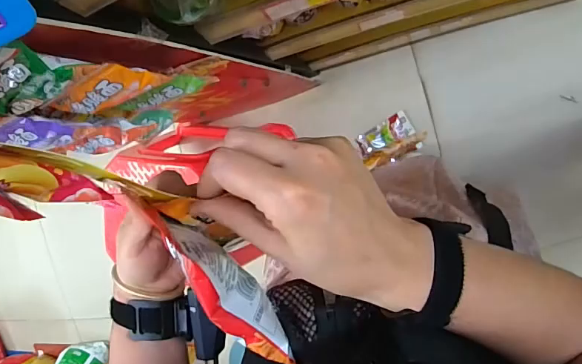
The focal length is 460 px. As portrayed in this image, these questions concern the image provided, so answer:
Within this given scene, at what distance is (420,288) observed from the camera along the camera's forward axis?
0.24 m

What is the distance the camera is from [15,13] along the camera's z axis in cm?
19.4

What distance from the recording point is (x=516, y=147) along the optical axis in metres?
1.25

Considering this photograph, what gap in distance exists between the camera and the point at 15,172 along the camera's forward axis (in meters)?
0.18

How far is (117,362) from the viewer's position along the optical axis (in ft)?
1.17

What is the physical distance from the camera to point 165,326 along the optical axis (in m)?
0.37

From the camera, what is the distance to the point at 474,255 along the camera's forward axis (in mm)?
259

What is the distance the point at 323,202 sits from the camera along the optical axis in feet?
0.72
